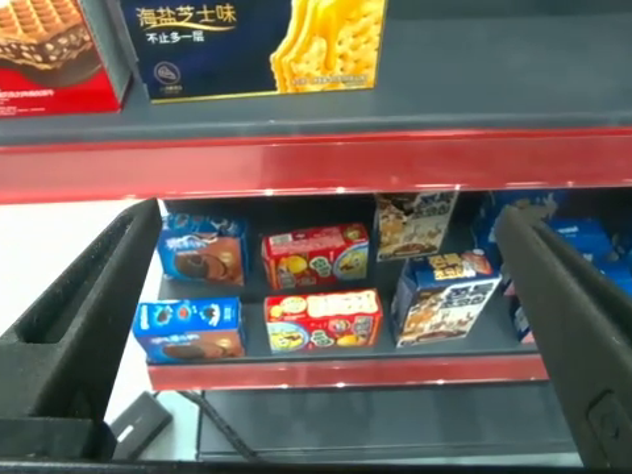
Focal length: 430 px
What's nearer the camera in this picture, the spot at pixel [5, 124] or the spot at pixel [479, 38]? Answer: The spot at pixel [5, 124]
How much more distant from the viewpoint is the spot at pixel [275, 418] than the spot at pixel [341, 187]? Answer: 65.1cm
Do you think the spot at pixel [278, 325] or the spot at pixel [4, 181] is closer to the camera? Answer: The spot at pixel [4, 181]
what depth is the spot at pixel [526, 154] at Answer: 29.5cm
